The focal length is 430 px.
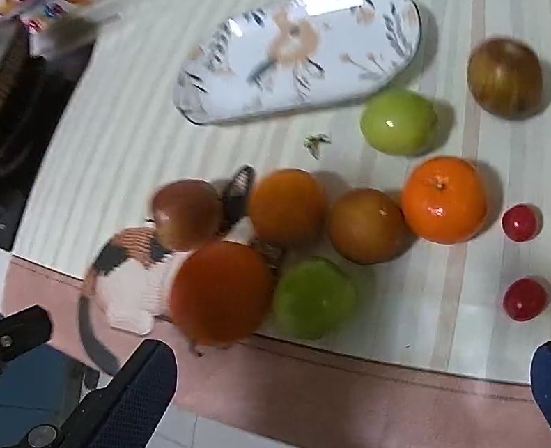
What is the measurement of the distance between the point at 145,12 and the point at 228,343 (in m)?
0.592

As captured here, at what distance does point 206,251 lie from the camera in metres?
0.329

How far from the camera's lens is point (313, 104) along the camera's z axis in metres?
0.383

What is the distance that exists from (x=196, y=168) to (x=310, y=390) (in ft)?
0.837

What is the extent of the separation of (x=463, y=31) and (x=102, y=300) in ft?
1.549

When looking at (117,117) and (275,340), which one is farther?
(117,117)

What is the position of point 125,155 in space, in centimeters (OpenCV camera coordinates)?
(-19.4, -8.6, 52.3)

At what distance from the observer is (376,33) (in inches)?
15.49

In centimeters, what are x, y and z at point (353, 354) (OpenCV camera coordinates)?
(5.6, 9.7, 30.6)

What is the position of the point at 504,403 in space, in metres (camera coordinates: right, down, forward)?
(0.150, 0.123, 0.242)

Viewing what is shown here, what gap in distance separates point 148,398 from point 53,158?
0.626 meters

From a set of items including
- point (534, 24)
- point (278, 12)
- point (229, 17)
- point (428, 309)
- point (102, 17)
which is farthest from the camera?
point (102, 17)

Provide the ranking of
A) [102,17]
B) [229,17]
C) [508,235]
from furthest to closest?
[102,17] → [229,17] → [508,235]

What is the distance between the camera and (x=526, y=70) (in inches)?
10.36

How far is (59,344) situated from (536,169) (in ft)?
1.773

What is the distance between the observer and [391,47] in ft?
1.237

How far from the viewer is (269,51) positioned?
454mm

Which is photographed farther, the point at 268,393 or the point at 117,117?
the point at 117,117

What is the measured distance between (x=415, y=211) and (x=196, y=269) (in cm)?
16.6

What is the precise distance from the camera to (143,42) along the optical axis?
61.2cm

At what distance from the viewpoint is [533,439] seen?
224 mm

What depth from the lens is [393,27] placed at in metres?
0.383

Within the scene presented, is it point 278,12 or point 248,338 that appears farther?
point 278,12
